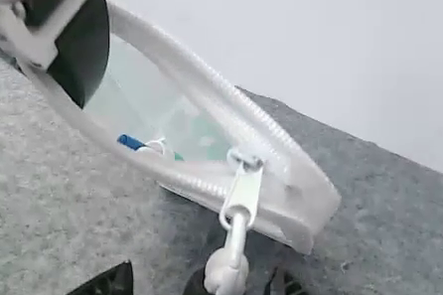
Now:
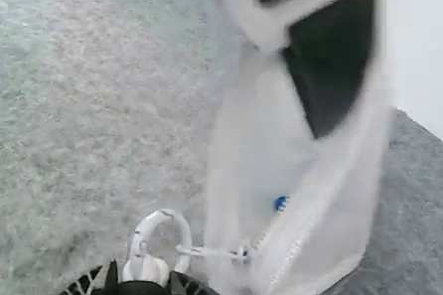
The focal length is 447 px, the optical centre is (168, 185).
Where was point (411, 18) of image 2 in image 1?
[357, 49]
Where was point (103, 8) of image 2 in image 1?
[45, 98]
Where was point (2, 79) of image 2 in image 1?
out of view
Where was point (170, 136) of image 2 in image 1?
[128, 218]
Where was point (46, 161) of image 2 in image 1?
out of view
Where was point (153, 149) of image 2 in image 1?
[110, 236]
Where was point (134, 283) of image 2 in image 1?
on the gripper
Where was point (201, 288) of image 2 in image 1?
on the gripper
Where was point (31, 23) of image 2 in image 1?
out of view
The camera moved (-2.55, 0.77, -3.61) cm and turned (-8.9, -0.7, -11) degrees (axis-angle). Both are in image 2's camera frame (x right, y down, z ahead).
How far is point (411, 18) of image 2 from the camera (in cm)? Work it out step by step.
In image 1: (357, 49)
Lens distortion: small
Without the rotation = (357, 49) rotated by (8.9, 0.7, 11) degrees = (405, 11)
Disparity in y = 11 - 18 = -7 px, too small to triangulate
Depth ≈ 42.0 cm
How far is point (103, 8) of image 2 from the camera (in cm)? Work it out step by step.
In image 1: (45, 98)
Lens distortion: small
Without the rotation = (45, 98) rotated by (8.9, 0.7, 11) degrees = (72, 1)
Disparity in x = 72 - 103 = -31 px
Pixels from centre = 72 - 168 = -96 px
Depth = (focal length * move right - pixels from centre * move ahead) / disparity = (447 * (-2.55) - (-96) * (-3.61)) / (-31) = (-1139.85 - 346.56) / (-31) = -1486.41 / (-31) = 47.9 cm
